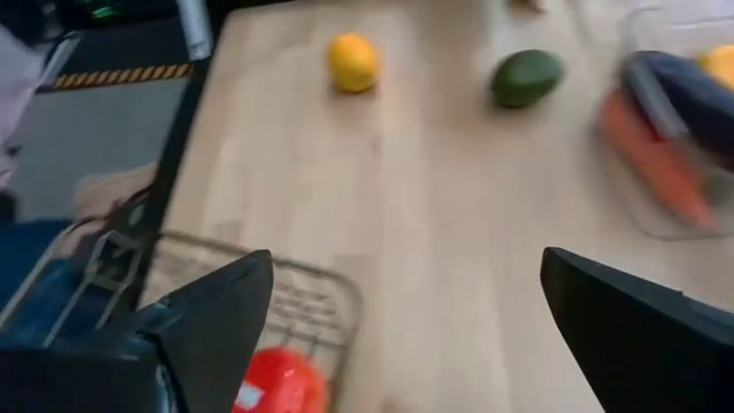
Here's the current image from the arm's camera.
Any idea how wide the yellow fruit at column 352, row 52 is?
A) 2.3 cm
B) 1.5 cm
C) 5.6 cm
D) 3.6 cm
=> C)
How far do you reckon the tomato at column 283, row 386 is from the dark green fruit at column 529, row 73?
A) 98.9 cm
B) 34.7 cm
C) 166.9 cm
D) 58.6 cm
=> B)
